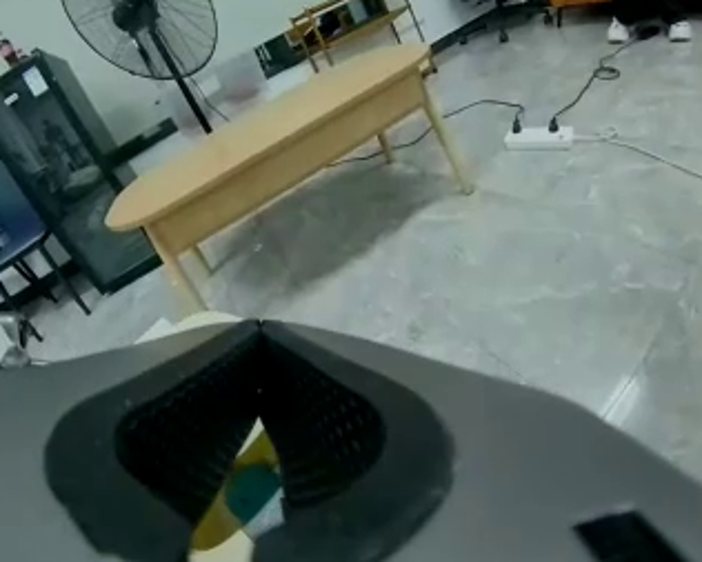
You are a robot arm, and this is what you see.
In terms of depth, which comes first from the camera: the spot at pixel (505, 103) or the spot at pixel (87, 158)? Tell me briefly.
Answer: The spot at pixel (87, 158) sits closer.
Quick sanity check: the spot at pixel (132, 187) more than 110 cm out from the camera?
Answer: Nope
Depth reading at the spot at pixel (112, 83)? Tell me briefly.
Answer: 135 cm.
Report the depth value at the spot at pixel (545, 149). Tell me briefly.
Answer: That's 100 cm.
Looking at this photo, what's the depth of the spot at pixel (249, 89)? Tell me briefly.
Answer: 149 cm or so.
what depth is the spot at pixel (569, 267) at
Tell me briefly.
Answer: I'd say 72 cm.
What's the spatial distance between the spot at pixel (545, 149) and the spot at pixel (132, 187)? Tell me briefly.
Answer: My estimate is 130 cm.
